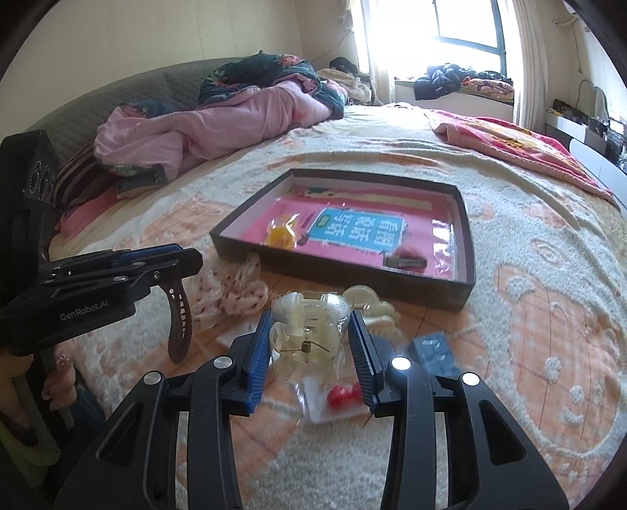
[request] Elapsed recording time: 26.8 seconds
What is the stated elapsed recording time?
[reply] The elapsed recording time is 26.8 seconds.
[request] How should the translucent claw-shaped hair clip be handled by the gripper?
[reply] Gently, with light gripping pressure.
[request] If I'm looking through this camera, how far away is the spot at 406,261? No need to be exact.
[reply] 22cm.
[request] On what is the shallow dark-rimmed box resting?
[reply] The shallow dark-rimmed box is resting on the bed.
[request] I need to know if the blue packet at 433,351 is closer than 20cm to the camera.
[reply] Yes.
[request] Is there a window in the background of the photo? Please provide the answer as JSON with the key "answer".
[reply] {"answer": "yes"}
